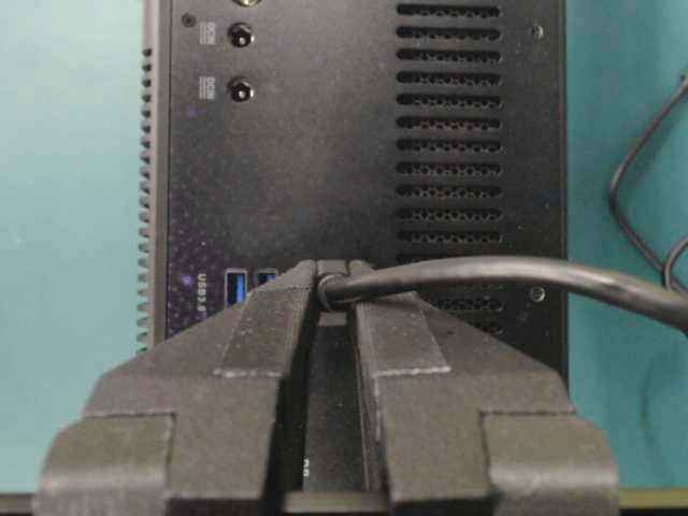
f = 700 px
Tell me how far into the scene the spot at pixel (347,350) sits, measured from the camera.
192 mm

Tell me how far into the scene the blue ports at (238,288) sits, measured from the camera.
190 mm

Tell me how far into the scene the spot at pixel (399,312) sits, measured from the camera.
126 mm

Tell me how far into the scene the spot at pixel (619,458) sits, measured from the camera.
385 mm

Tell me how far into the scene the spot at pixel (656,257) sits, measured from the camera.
378 mm

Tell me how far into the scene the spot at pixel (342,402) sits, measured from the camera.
190 mm

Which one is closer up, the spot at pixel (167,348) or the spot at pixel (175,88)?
the spot at pixel (167,348)

